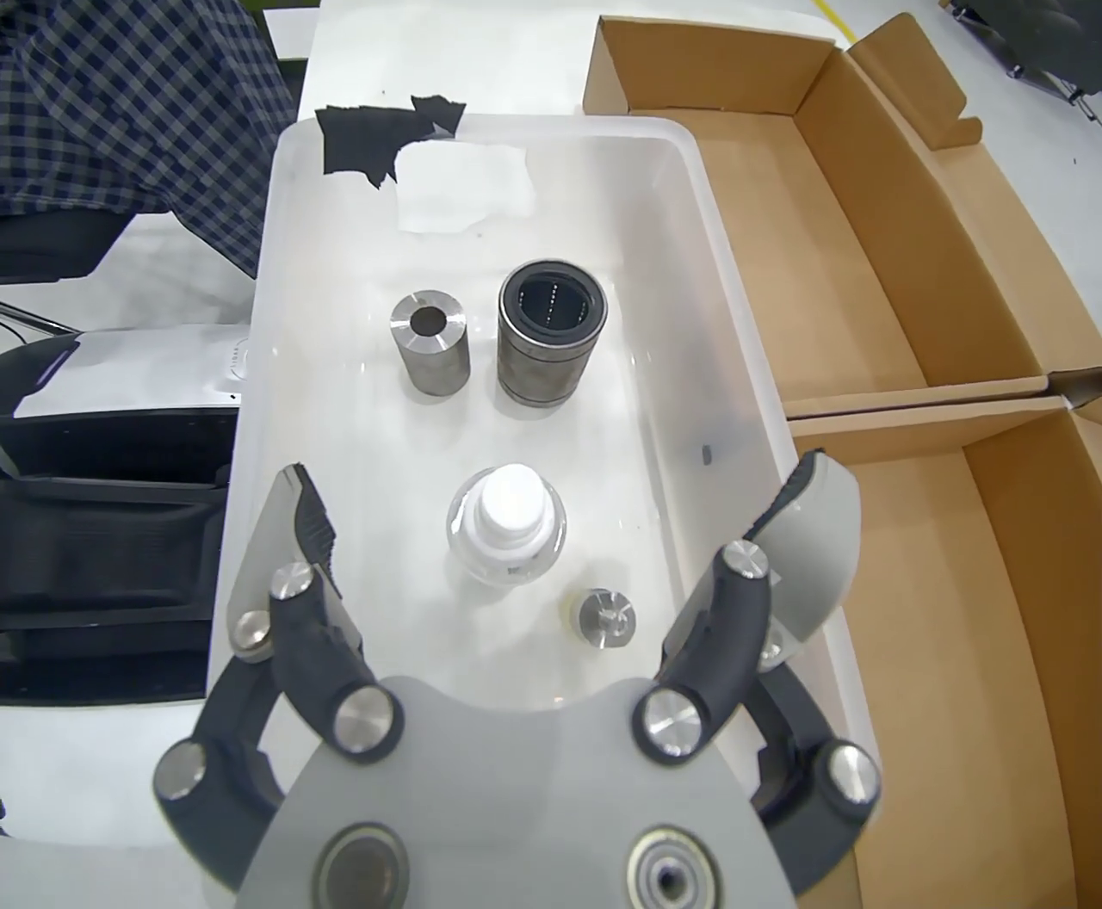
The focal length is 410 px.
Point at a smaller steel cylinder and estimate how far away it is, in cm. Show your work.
Location: (430, 320)
Endpoints: (415, 293), (456, 391)
Size in the image = √((456 - 415)² + (391 - 293)²) = 106 px
Physical size ≈ 5.8 cm
Depth = focal length · physical size / size in the image = 410 · 5.8 / 106 = 22.4 cm
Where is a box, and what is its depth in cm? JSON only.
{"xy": [931, 342], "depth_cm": 27.4}
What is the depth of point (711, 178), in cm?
32.7
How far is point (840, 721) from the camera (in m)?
0.123
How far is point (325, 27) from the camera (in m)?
0.363
